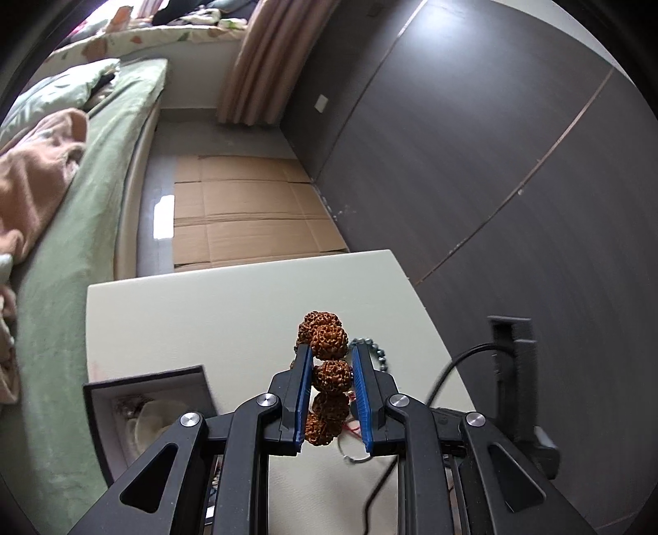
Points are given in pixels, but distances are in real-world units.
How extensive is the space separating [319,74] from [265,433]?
1552 millimetres

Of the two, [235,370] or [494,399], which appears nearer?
[235,370]

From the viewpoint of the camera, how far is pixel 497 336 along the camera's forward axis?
0.475ft

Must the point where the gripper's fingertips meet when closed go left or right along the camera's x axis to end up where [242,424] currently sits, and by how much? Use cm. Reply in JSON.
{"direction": "left", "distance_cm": 2.5}

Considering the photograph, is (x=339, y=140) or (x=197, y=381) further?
(x=339, y=140)

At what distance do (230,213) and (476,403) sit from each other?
43.53 inches

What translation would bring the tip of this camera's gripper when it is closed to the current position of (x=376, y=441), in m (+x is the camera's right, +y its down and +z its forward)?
(0.013, 0.010, -0.068)

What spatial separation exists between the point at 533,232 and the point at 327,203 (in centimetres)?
89.8

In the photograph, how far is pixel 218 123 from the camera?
124.2cm

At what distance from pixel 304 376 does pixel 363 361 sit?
0.026 metres

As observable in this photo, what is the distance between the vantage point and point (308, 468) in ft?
0.637

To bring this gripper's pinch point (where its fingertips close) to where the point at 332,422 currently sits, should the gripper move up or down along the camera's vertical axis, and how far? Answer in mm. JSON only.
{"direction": "down", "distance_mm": 30}

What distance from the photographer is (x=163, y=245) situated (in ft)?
2.363

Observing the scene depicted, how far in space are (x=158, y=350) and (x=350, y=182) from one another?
3.195 feet

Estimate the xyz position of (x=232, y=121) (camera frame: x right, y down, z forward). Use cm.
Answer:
(-59.4, -99.3, 121.3)

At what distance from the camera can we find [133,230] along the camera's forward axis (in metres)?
0.523

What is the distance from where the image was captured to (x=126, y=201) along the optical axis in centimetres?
44.3

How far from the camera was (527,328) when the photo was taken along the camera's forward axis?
130 mm

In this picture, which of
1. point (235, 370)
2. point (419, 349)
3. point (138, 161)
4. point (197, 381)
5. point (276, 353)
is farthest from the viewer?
point (138, 161)

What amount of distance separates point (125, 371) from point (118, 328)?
45 mm

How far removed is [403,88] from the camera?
67.6 centimetres

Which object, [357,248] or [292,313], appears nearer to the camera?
[292,313]

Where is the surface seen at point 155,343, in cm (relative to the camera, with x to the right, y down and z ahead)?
(-16.8, 5.5, 19.6)

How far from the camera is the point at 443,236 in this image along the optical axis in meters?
0.696

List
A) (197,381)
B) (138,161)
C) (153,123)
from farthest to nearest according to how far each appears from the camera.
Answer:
(153,123) → (138,161) → (197,381)

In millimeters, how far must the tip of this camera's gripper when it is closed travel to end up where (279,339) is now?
142

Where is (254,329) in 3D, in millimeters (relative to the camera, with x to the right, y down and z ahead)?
(-80, 46, 253)
